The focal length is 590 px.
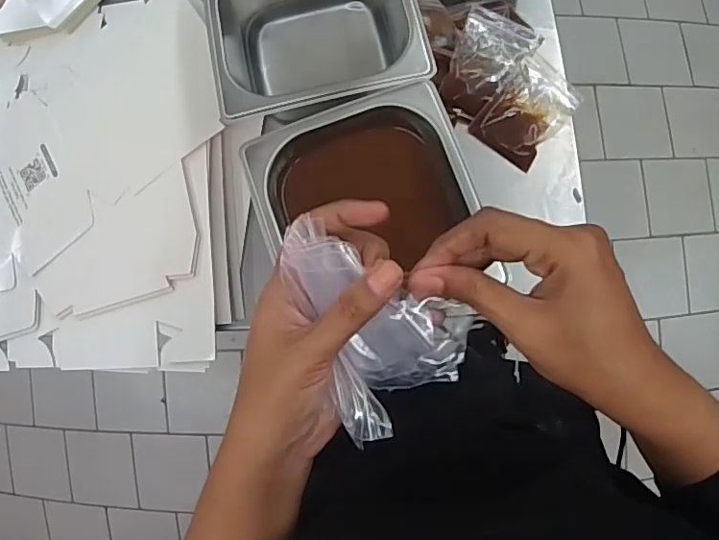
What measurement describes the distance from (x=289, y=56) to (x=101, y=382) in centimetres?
113.9

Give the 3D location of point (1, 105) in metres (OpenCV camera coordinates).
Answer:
(-0.395, -0.173, 0.545)

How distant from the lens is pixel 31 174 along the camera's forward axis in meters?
0.53

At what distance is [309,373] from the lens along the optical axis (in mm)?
287

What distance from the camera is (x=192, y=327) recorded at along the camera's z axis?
1.680 ft

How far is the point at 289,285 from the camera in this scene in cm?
29.5

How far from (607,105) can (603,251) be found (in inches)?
51.12

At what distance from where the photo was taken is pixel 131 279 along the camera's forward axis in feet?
1.70

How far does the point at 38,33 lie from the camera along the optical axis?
0.56 m

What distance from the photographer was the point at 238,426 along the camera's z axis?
301 millimetres

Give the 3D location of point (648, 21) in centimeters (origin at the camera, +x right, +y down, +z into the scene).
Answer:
(80.8, -69.1, 141.1)

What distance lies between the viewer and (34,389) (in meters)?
1.39

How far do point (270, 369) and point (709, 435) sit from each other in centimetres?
23.8

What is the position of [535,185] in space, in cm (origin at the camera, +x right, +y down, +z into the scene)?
(16.4, -7.8, 53.2)

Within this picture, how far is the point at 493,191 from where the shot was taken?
0.54 m
